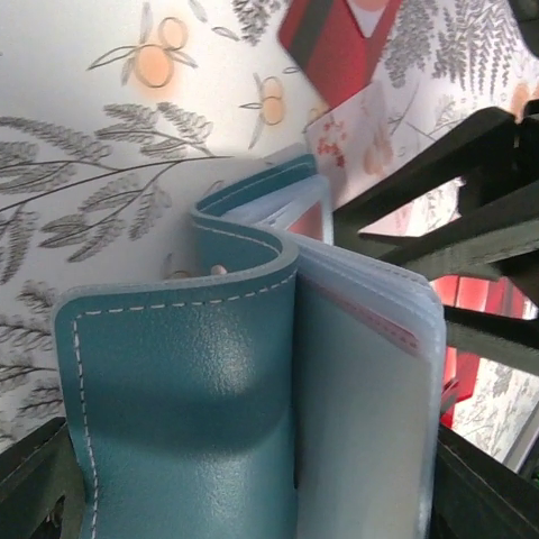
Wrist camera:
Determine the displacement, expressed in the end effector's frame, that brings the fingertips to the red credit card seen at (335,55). Move 3 centimetres right, 7 centimetres up and 12 centimetres forward.
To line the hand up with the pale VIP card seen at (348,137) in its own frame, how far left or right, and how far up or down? The sideways and vertical offset from the gripper's axis to the pale VIP card seen at (348,137) is 4 centimetres right and 4 centimetres up.
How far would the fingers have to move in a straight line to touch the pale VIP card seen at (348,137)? roughly 13 centimetres
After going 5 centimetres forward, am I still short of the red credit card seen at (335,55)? yes
